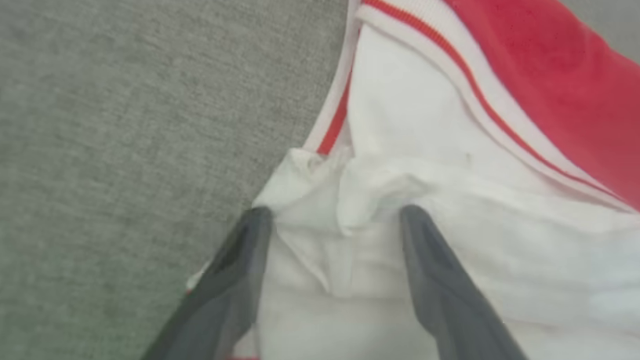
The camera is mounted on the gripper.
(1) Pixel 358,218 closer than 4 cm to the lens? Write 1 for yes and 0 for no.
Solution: 0
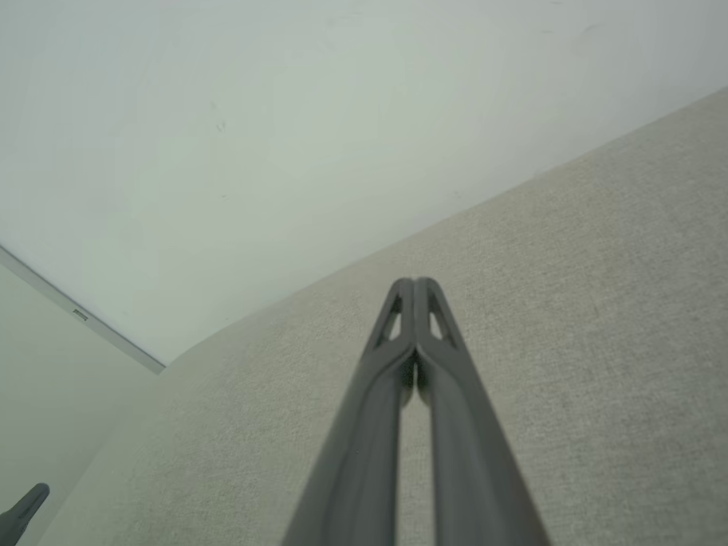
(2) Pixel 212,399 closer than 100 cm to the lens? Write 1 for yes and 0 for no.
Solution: 1
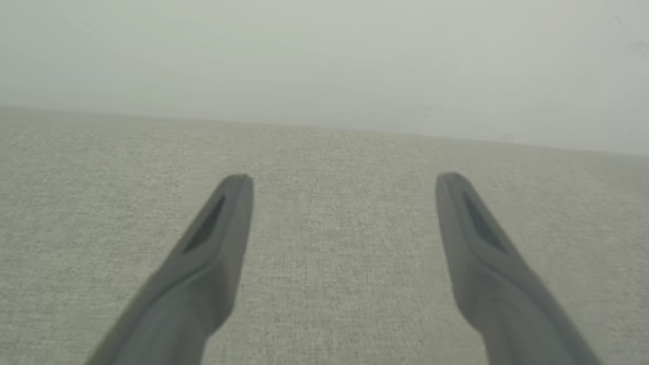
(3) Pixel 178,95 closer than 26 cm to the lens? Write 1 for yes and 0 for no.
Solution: 0
